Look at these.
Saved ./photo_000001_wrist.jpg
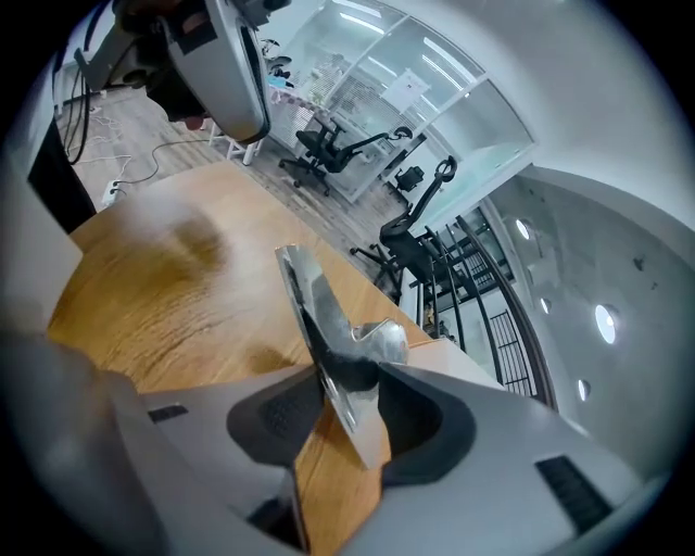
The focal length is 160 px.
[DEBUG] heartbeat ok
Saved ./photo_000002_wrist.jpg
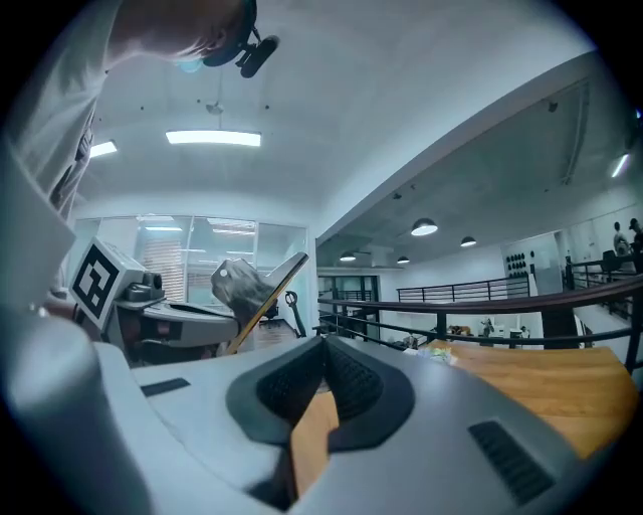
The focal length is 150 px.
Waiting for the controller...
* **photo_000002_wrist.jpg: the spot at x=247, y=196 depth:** 237.2 centimeters
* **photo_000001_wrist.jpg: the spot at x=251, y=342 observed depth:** 10.5 centimeters
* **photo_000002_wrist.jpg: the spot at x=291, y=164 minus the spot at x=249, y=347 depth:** 56.5 centimeters
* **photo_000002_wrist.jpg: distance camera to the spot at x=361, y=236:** 616.9 centimeters
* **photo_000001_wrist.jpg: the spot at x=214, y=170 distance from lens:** 14.5 centimeters
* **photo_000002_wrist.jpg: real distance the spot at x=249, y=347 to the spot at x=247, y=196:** 253.5 centimeters
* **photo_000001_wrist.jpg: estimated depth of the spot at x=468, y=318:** 594.2 centimeters
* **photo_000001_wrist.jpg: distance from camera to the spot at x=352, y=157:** 145.2 centimeters
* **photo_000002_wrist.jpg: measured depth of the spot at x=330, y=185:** 248.8 centimeters
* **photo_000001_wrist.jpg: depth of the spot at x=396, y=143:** 153.4 centimeters
